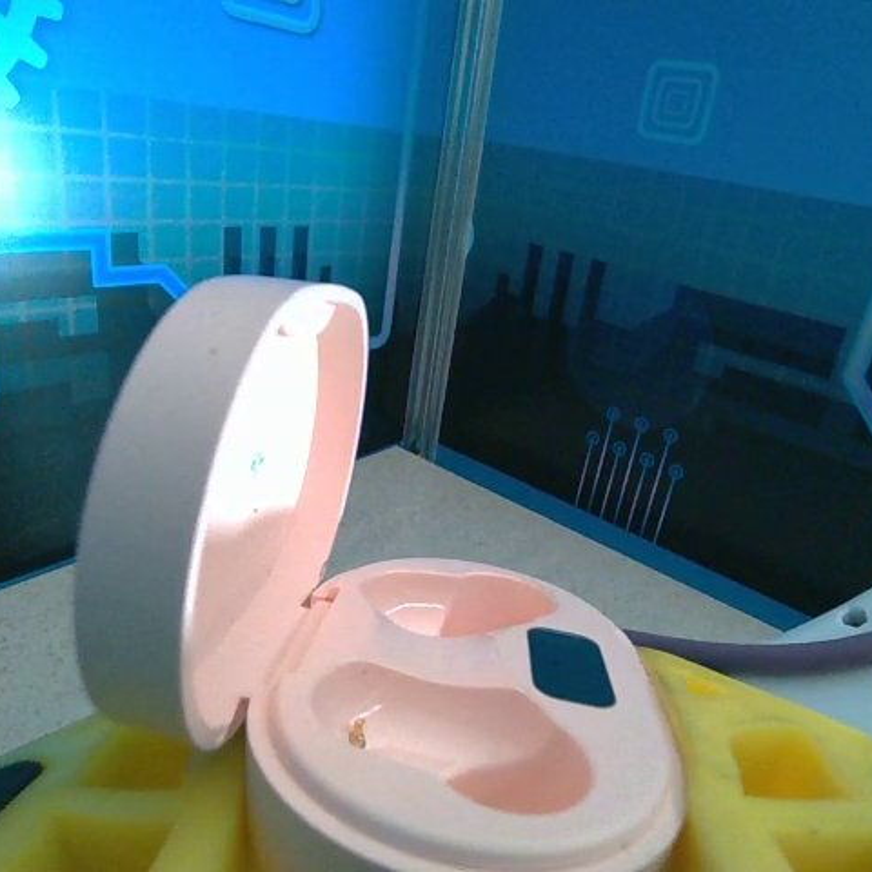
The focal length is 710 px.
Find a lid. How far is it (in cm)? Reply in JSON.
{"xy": [169, 625], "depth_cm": 5.7}
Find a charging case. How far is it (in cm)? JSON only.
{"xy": [440, 713], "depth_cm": 7.4}
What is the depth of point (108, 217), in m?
0.59
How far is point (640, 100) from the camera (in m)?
0.74
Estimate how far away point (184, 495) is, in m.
0.06
